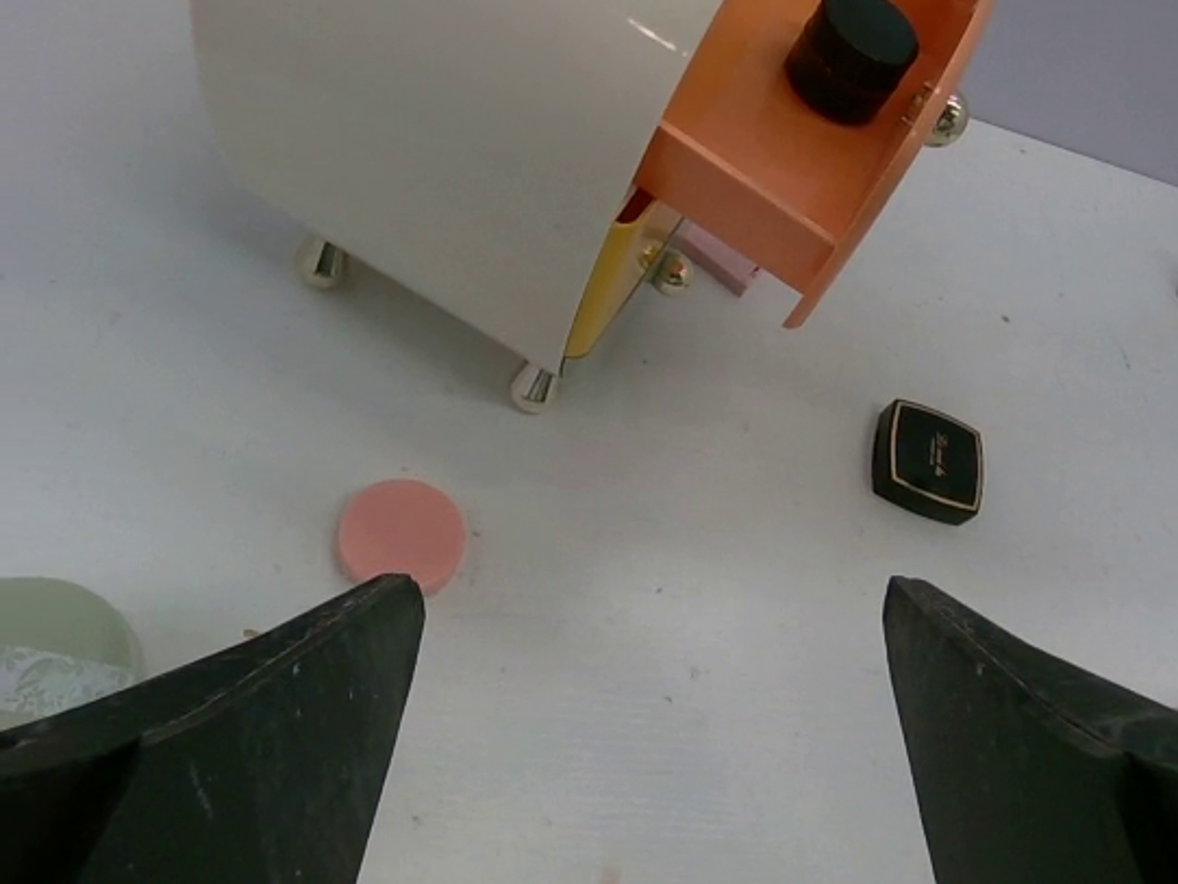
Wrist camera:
the black-gold compact at pixel (x=929, y=457) aperture needed: 7.1 cm.
the black-gold compact at pixel (x=929, y=457) camera range: 51.1 cm.
